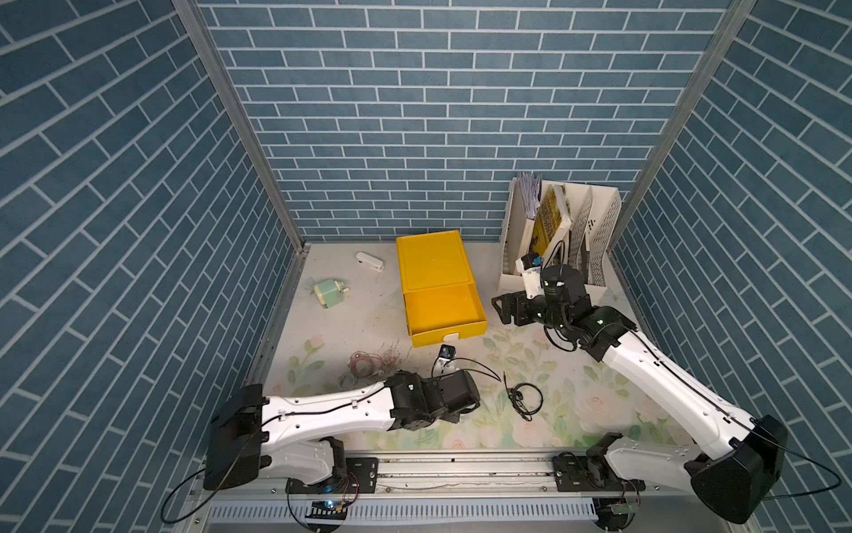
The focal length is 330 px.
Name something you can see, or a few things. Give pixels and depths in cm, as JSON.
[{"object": "white stapler", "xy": [363, 258], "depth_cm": 115.1}, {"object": "green manual pencil sharpener", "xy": [330, 292], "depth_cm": 99.7}]
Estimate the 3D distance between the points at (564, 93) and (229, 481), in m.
1.05
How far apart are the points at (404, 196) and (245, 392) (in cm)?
80.6
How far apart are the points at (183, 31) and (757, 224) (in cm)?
131.1
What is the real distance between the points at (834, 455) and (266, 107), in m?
1.42
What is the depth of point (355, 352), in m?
0.95
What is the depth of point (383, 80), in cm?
83.3
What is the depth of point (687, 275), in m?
0.89
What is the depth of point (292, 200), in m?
1.12
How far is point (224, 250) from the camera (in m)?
0.85
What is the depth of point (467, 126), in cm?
92.8
